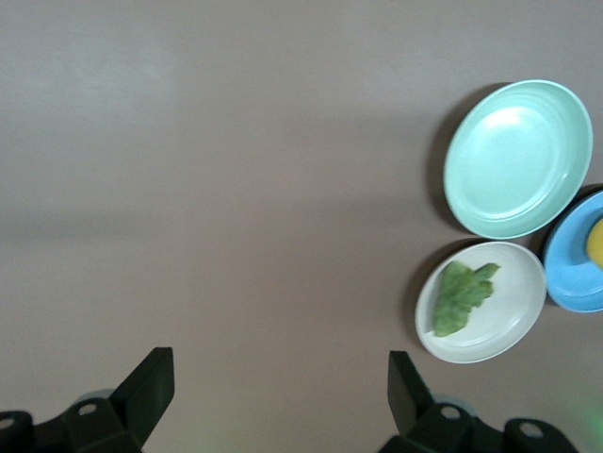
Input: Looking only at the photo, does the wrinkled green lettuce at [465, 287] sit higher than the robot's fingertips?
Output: yes
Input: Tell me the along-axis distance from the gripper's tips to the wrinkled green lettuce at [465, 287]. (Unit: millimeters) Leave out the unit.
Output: 322
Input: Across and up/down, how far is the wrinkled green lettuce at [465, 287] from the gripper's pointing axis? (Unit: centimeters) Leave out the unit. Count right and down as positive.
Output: 22.7, 4.2
